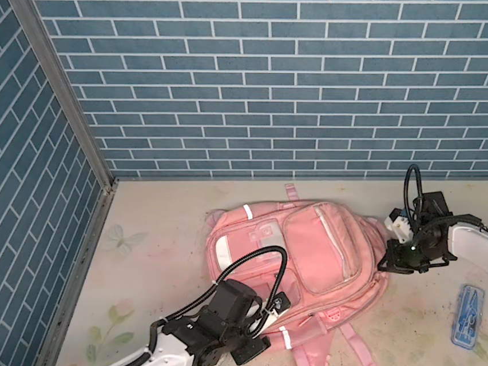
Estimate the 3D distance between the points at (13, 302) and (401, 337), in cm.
81.4
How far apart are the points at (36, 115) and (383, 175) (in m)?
0.913
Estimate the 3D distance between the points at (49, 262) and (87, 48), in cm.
50.2
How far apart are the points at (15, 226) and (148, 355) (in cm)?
51.5
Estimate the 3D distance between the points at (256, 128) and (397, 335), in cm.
63.5
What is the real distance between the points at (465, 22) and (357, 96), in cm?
28.4
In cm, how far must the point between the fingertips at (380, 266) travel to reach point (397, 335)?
16.0
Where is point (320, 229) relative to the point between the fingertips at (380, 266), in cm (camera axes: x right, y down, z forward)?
-14.0, -8.8, -0.1
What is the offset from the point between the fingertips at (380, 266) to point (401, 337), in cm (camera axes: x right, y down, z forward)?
3.5, 15.0, -6.0
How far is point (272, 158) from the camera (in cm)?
122.4
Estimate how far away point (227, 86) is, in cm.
103.2
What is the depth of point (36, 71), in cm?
94.0
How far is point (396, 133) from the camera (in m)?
1.148
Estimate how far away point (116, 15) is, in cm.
90.3
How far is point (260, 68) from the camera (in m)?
0.997
